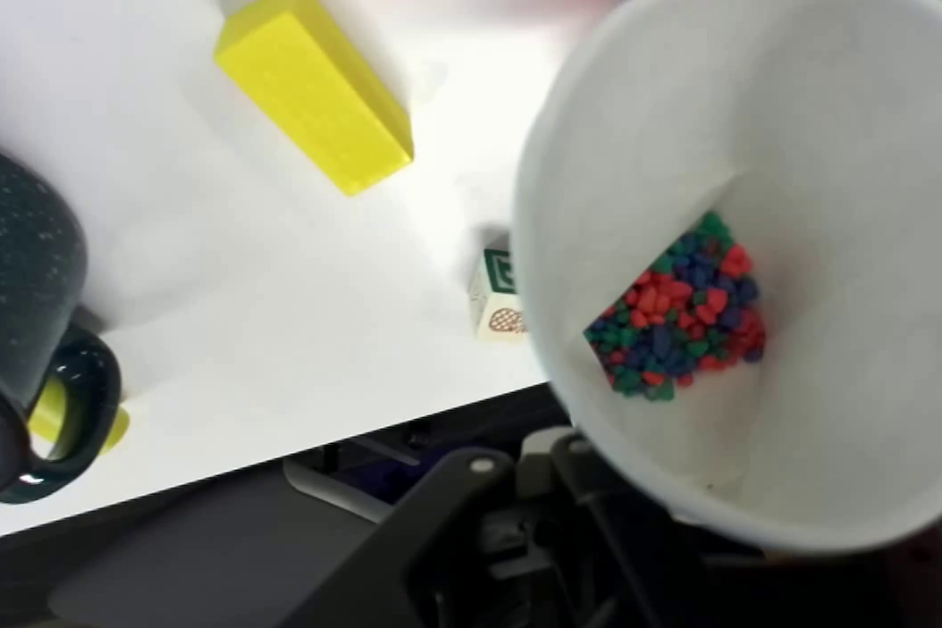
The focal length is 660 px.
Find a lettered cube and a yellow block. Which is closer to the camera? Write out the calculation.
Lettered cube: pixel (501, 299), depth ≈ 28.5 cm
Yellow block: pixel (317, 94), depth ≈ 20.5 cm
Comparison: 20.5 < 28.5
Closer: yellow block
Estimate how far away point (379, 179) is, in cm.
22.9
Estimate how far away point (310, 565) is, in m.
0.950
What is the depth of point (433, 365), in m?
0.352
